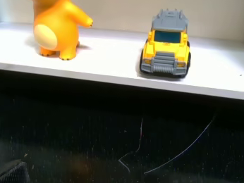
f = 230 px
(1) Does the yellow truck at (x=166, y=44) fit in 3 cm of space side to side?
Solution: No
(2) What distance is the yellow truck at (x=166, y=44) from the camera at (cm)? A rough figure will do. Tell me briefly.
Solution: From the viewpoint of this photo, the yellow truck at (x=166, y=44) is 27 cm away.
